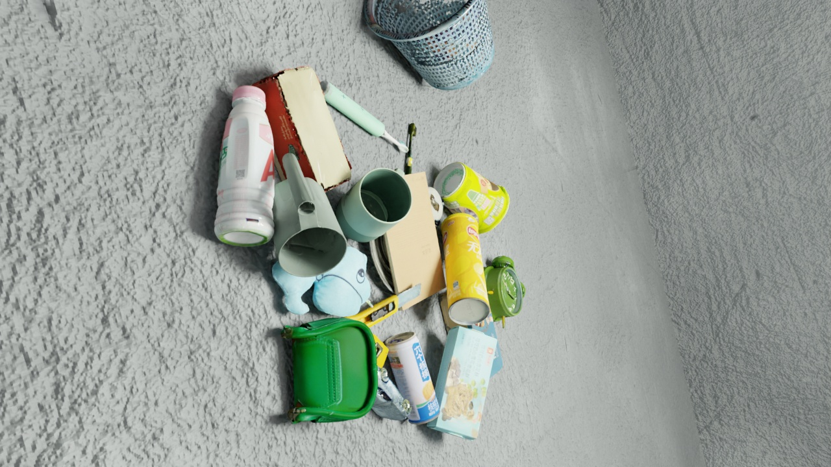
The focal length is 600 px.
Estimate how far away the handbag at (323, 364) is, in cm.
76.1
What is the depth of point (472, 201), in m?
1.09
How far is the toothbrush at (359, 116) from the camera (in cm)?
98.0
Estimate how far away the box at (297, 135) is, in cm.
81.2
